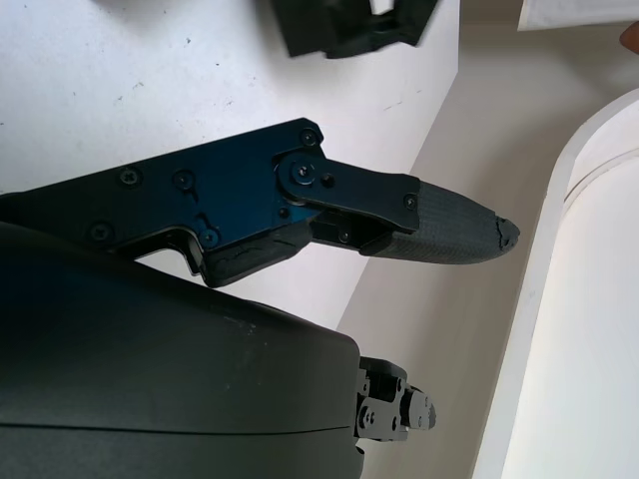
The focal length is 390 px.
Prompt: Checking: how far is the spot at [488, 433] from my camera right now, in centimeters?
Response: 63.3 centimetres

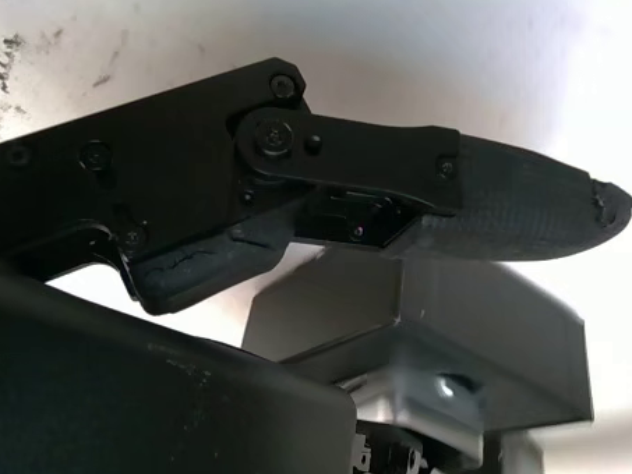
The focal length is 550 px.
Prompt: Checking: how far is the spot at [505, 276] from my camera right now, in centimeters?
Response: 17.2 centimetres

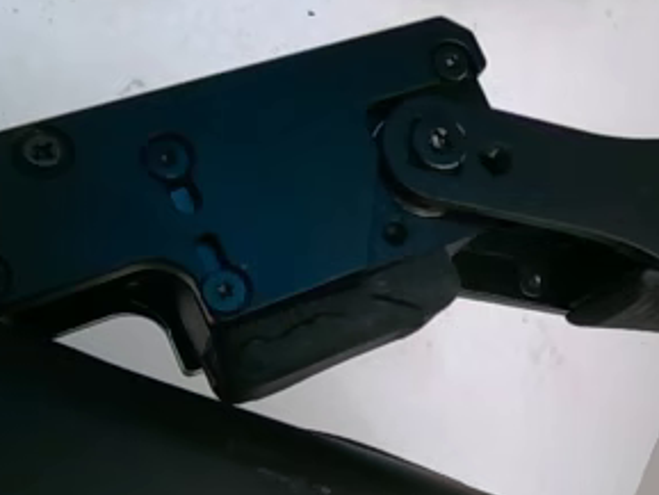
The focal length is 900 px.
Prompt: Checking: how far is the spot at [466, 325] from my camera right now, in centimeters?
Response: 42.3 centimetres

